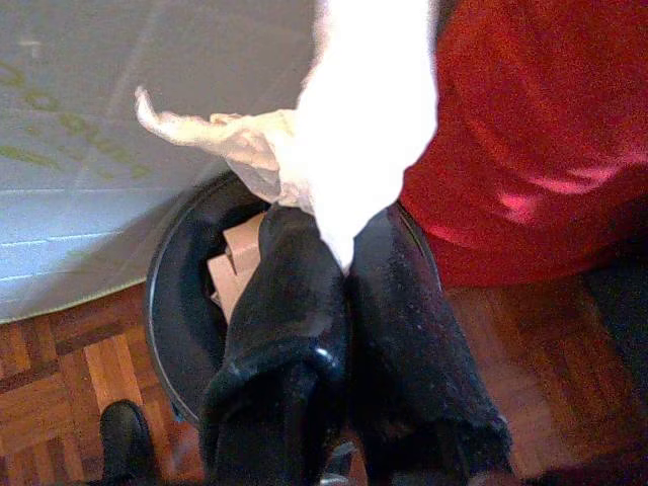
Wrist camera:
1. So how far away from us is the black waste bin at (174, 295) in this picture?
0.459m
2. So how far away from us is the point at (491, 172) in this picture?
0.278m
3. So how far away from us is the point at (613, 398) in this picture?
0.632m
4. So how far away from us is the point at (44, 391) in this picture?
0.703m
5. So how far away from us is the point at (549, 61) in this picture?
0.189m
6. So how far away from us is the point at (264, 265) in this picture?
0.064m
